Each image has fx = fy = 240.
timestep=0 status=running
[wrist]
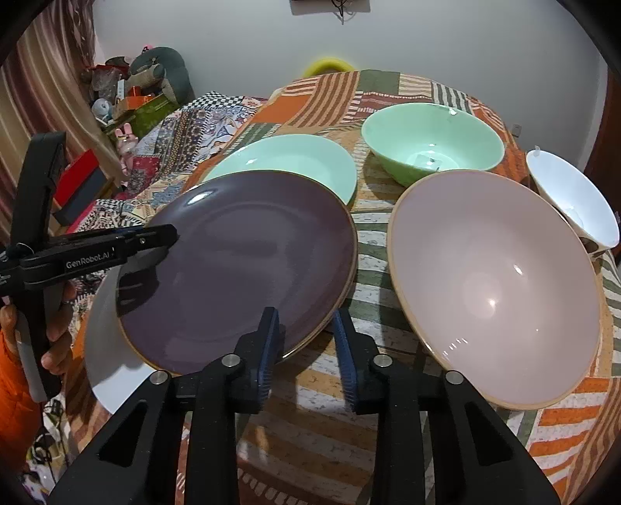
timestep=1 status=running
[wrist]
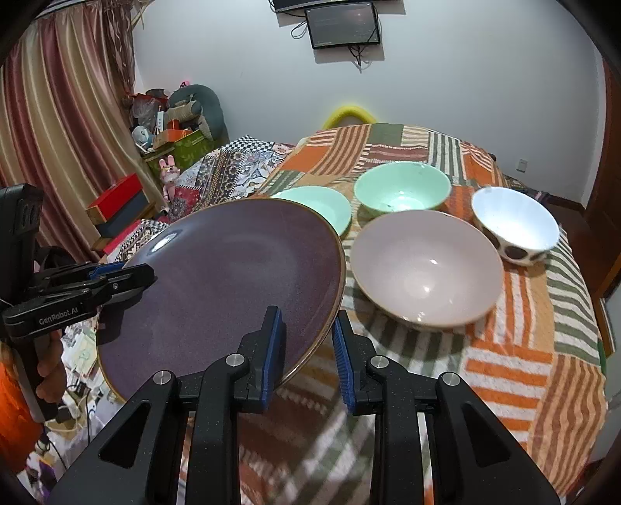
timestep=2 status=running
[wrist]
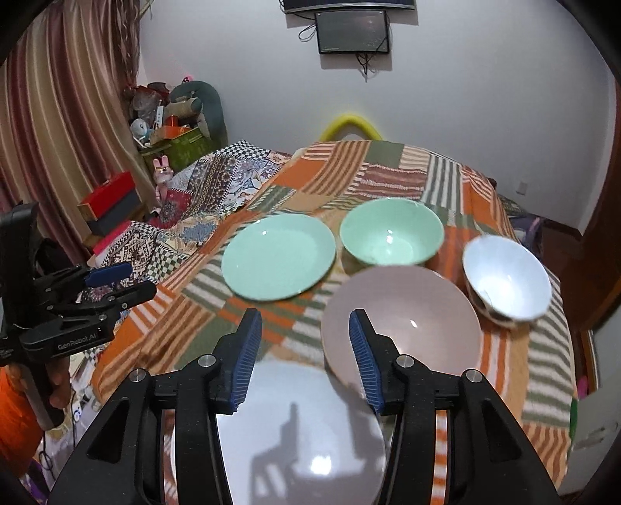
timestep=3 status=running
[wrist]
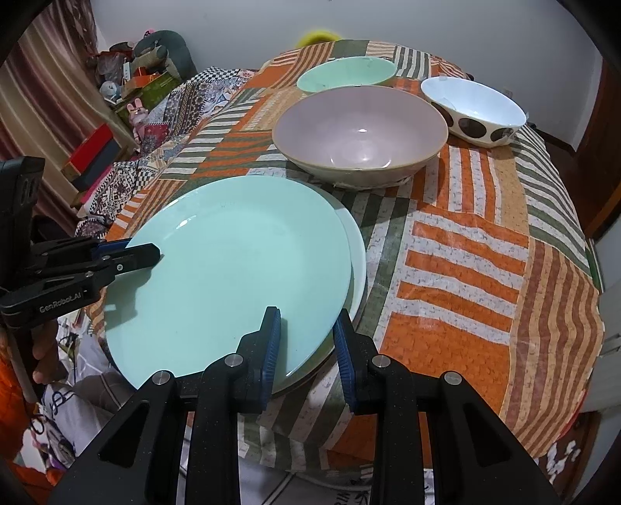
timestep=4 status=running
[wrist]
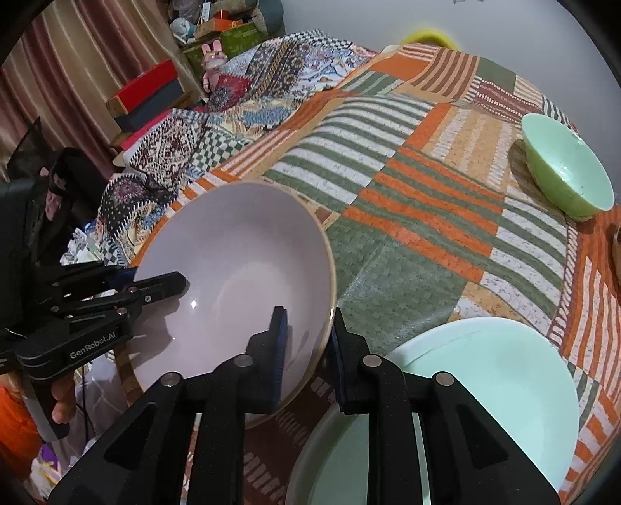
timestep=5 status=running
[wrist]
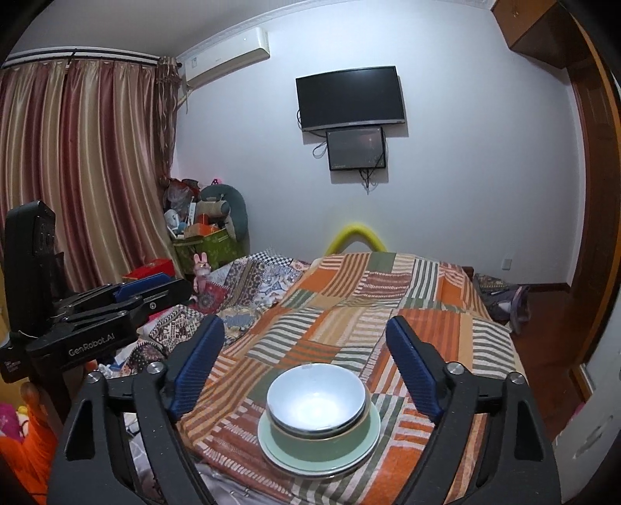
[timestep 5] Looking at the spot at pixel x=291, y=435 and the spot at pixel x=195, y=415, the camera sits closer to the spot at pixel x=291, y=435.
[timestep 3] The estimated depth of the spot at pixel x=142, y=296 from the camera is 150 mm.
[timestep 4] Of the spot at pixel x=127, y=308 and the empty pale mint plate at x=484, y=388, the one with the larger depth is the spot at pixel x=127, y=308.
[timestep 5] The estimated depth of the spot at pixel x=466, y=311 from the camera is 522 mm.
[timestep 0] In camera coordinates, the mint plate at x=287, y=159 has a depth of 280 mm.
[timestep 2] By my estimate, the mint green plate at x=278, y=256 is 389 mm from the camera.
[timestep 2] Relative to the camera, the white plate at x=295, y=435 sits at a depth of 179 mm.
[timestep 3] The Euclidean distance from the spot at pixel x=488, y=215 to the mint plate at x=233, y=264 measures 213 mm.
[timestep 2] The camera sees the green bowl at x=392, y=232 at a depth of 360 mm.
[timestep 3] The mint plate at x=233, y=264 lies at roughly 163 mm from the camera.
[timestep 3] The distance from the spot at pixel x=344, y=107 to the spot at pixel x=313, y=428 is 297 mm.
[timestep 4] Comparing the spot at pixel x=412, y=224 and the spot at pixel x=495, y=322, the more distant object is the spot at pixel x=412, y=224.
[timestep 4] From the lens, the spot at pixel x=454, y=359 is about 99 mm away.
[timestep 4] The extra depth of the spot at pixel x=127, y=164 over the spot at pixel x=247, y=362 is 428 mm.
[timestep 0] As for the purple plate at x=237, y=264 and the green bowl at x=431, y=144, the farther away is the green bowl.
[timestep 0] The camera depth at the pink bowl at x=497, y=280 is 131 mm.
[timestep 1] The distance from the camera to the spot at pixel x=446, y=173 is 453 mm.
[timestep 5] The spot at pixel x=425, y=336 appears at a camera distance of 483 mm.
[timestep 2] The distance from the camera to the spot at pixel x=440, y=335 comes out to 216 mm.
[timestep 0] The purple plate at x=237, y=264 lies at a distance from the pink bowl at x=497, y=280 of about 194 mm.
